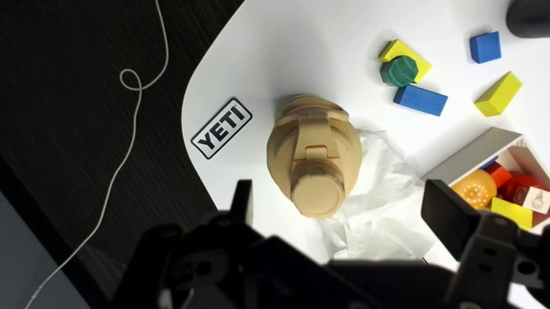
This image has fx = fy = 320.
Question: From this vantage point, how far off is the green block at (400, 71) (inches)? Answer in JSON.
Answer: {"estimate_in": 16.4}

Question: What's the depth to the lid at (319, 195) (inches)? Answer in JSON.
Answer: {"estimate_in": 8.7}

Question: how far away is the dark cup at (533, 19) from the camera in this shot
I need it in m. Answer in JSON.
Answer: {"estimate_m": 0.386}

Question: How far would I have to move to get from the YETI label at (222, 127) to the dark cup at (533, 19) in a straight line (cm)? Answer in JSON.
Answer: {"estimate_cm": 42.9}

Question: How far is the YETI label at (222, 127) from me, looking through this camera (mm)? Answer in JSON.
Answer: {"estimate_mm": 487}

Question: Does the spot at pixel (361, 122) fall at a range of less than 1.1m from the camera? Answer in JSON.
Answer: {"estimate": true}

